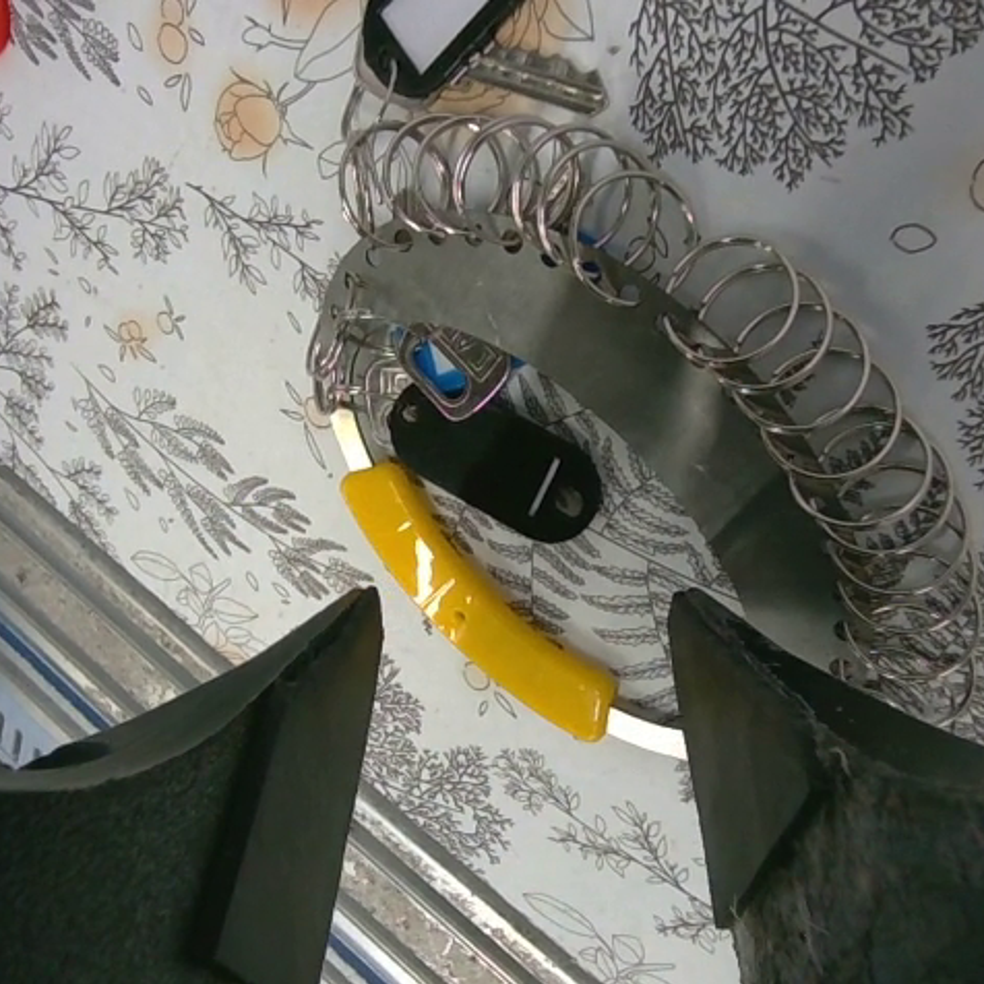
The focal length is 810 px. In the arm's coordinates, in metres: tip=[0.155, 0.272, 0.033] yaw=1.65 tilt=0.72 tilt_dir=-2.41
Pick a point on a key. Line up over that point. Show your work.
Key: at (424, 46)
Going straight down, the gripper lands at: (586, 558)
Gap right in the picture ≈ -0.032 m
Gap up in the picture ≈ 0.099 m
Picture right, in the arm's axes = (cos(yaw), sin(yaw)) = (cos(1.65), sin(1.65)) = (-0.079, 0.997)
Picture up, in the arm's axes = (-sin(yaw), cos(yaw)) = (-0.997, -0.079)
Move = gap right × picture right + gap up × picture up = -0.032 × (-0.079, 0.997) + 0.099 × (-0.997, -0.079) = (-0.096, -0.040) m
Target = tip + move = (0.155, 0.272) + (-0.096, -0.040) = (0.059, 0.232) m
Distance to move = √((-0.096)² + (-0.040)²) = 0.104 m
Lined up to begin with (within 0.02 m)? 0.104 ≥ 0.02, so no
